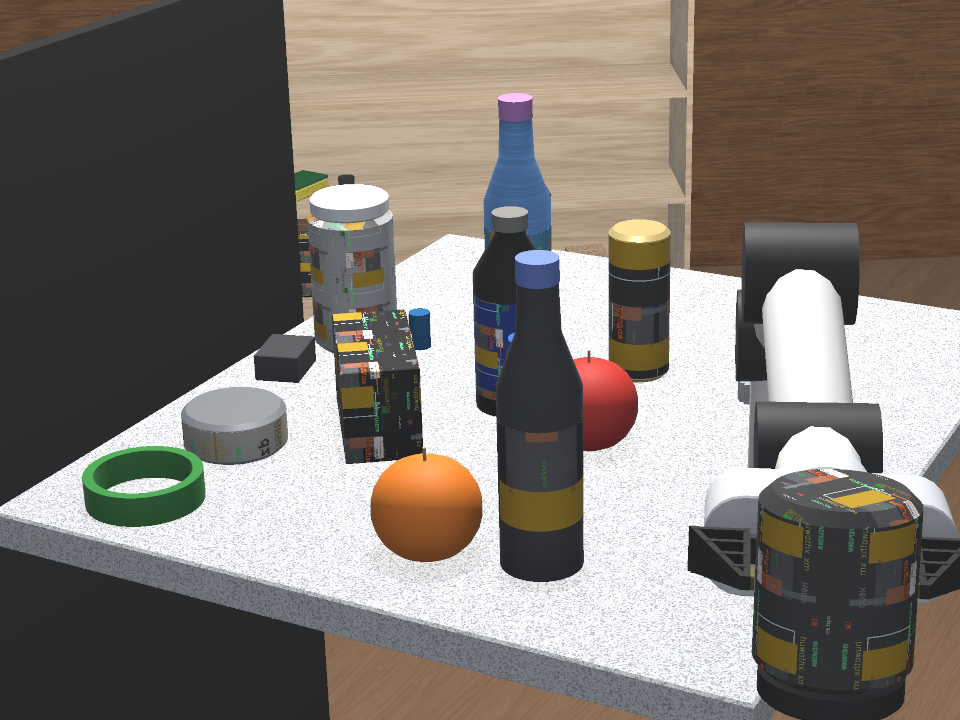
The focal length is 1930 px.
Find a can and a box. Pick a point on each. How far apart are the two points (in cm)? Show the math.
Can: pixel (639, 298), depth: about 164.6 cm
Box: pixel (377, 386), depth: about 152.0 cm
Offset in the image plane: about 22.8 cm
Depth offset = 164.6 - 152.0 = 12.6 cm
Total distance = sqrt(offset in the image plane^2 + depth offset^2) = sqrt(22.8^2 + 12.6^2) = 26.0 cm
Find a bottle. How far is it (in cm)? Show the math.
Location: (540, 433)
Edges: (537, 250), (541, 581)
Apparent span = sqrt((541 - 537)^2 + (581 - 250)^2) = 331 px
Physical span: about 23.6 cm
Depth = focal length * physical span / apparent span = 1930 * 23.6 / 331 = 137.6 cm
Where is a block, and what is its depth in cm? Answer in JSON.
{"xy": [285, 358], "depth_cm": 169.1}
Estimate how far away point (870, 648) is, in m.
0.892
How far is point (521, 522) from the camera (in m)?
1.343
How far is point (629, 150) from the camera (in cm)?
341.4
